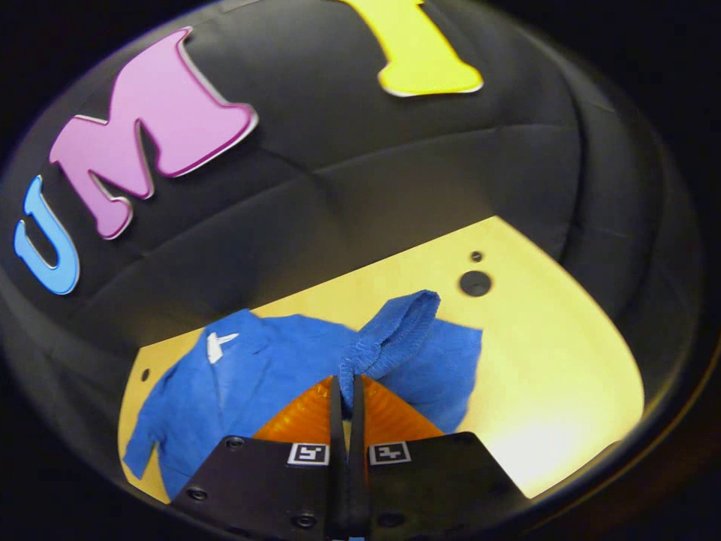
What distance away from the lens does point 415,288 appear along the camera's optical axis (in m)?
0.38

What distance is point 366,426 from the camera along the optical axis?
0.08m

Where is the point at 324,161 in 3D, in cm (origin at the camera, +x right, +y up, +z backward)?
(-4.4, 16.6, -28.8)

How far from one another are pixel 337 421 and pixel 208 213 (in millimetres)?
343

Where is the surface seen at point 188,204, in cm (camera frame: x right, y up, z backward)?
(-24.5, 11.3, -27.0)

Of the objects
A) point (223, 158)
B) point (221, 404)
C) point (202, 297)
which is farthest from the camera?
point (202, 297)

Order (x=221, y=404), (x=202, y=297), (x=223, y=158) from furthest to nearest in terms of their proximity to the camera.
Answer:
(x=202, y=297) > (x=221, y=404) > (x=223, y=158)

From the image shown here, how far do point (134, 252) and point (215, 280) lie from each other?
182 millimetres

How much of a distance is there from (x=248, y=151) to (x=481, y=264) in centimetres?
39.5

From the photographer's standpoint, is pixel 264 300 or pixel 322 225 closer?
pixel 322 225

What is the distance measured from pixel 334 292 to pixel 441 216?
252 mm

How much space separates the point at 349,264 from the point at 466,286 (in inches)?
8.37

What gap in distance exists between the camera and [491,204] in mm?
412

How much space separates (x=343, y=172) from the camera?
1.008 ft

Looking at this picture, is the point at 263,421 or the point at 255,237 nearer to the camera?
the point at 263,421

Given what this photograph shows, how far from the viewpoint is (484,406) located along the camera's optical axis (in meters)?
0.20

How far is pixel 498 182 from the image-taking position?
37.4 cm

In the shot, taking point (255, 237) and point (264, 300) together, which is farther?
point (264, 300)

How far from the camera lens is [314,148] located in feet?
0.89

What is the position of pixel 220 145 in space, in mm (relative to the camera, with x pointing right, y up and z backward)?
(-169, 180, -223)

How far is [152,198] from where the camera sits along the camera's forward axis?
0.24 meters

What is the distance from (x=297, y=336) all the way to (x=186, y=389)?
0.909 feet

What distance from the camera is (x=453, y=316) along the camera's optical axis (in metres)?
0.31
